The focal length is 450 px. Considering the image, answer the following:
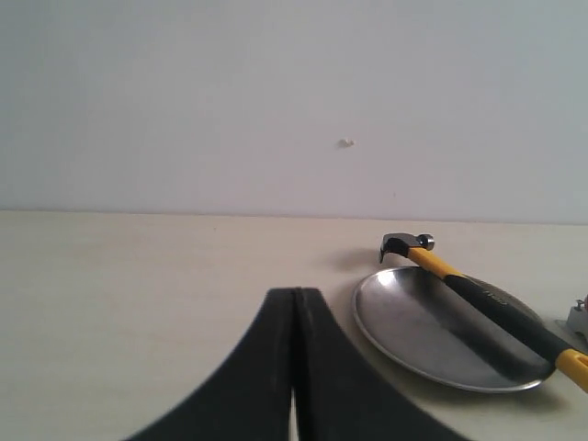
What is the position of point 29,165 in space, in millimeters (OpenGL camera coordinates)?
(-368, 48, -641)

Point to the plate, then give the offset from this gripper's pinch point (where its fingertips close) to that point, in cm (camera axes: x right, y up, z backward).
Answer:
[412,325], offset (12.6, -10.1, -36.0)

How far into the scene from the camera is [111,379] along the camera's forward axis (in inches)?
15.25

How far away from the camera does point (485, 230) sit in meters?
0.718

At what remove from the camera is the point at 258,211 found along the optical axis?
27.59 inches

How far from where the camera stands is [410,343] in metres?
0.453

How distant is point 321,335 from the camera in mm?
90

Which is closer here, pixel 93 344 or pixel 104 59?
pixel 93 344

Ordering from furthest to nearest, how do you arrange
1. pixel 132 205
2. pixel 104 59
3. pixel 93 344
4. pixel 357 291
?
1. pixel 132 205
2. pixel 104 59
3. pixel 357 291
4. pixel 93 344

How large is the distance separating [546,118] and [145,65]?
574 millimetres

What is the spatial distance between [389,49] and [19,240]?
545 mm

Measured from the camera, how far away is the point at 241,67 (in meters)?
0.606

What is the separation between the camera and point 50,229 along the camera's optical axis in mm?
622

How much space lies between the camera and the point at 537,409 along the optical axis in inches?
15.39

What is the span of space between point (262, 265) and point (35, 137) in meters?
0.360

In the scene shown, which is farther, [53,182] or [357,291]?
[53,182]

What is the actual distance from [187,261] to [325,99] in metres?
0.289

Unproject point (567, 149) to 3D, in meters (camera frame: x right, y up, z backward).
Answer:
(0.419, 0.077, -0.697)
